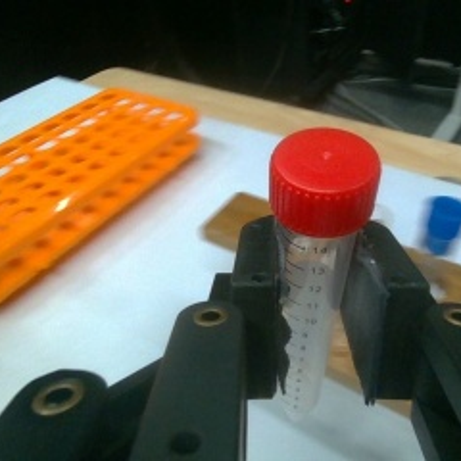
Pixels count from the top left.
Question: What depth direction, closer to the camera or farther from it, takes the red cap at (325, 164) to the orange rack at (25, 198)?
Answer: Farther

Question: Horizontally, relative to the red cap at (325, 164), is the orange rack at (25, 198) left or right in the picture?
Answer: Left

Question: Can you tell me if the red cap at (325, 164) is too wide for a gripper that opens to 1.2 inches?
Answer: No

